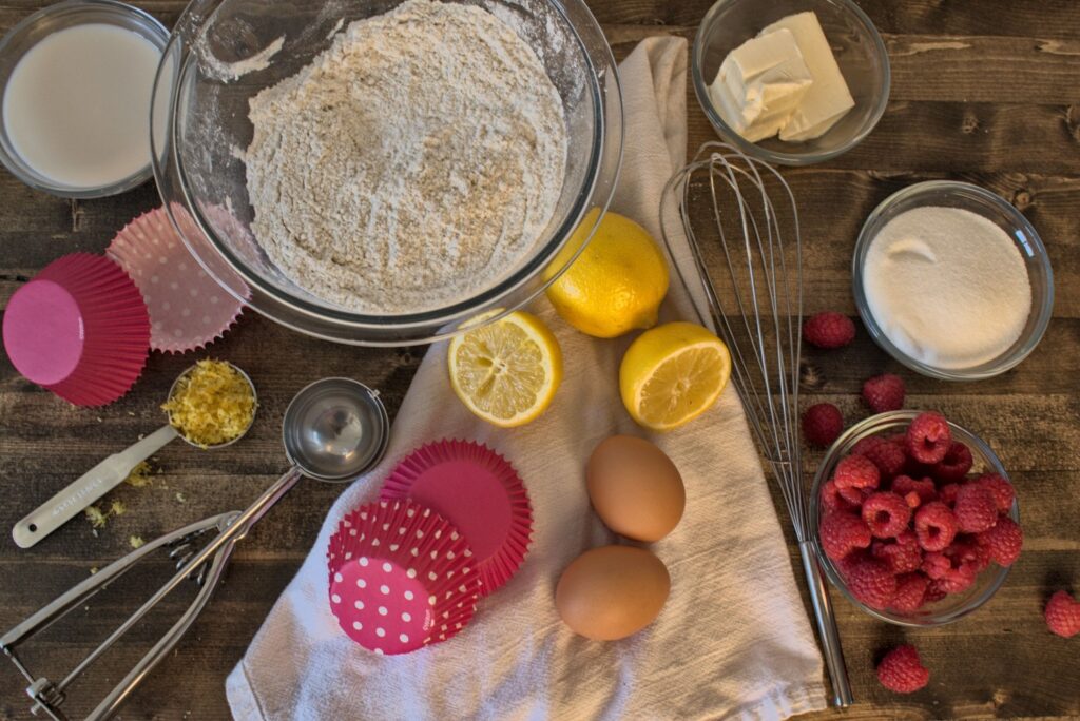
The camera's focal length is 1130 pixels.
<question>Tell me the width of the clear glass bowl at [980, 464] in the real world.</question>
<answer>Roughly 0.106m</answer>
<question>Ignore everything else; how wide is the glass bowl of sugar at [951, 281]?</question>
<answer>Roughly 0.105m</answer>
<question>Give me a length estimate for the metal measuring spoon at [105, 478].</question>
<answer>Roughly 0.134m</answer>
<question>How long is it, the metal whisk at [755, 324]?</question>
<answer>Roughly 0.291m</answer>
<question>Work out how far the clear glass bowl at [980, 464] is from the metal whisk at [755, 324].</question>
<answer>Roughly 0.129m</answer>
